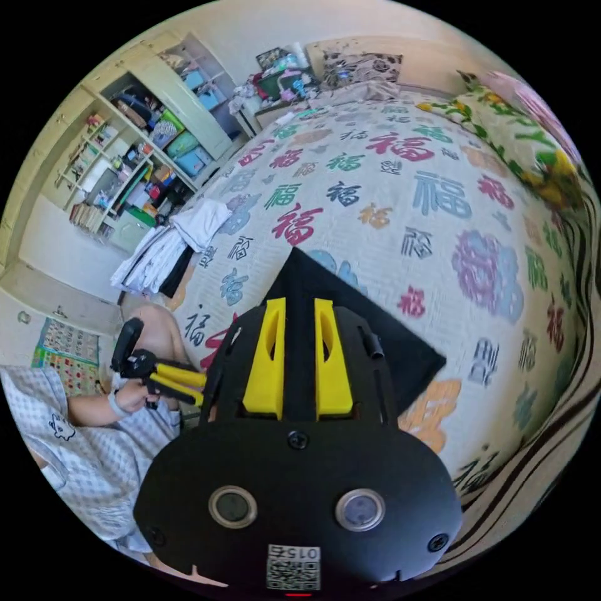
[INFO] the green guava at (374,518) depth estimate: Not visible.
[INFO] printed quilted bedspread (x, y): (437,206)
